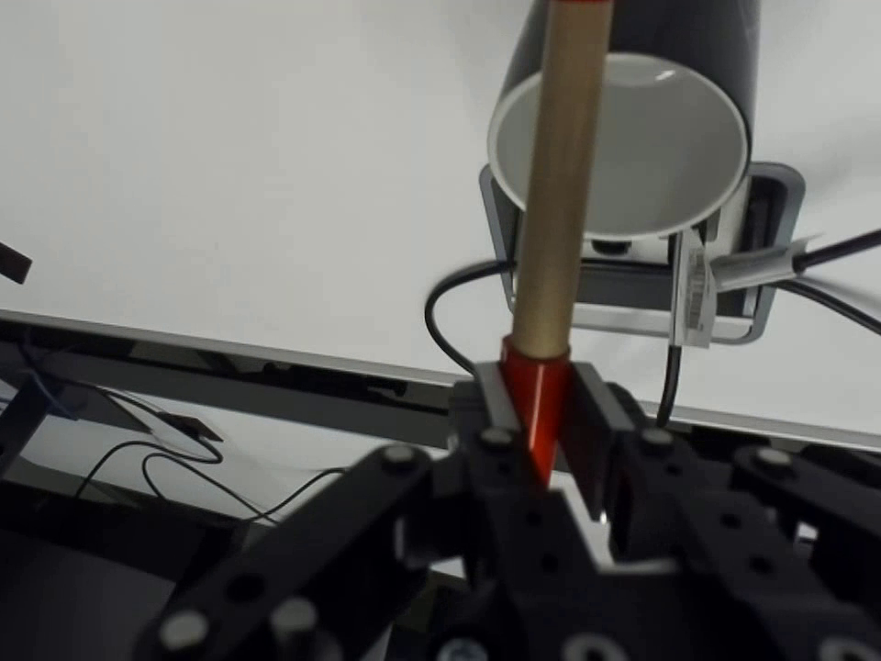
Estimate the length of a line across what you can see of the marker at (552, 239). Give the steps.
Real size ≈ 1.3 cm
Opposite edges: (520, 235), (582, 243)
Size in pixels = √((582 − 520)² + (243 − 235)²) = 63 px
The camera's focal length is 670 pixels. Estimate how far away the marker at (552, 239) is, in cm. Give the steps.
Depth = focal length × real size ÷ size in pixels = 670 × 1.3 ÷ 63 = 13.8 cm
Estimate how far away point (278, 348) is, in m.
0.672
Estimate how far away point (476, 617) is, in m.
0.088
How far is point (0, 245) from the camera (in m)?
0.662
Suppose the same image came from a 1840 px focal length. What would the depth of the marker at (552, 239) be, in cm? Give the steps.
Depth = focal length × real size ÷ size in pixels = 1840 × 1.3 ÷ 63 = 38.0 cm
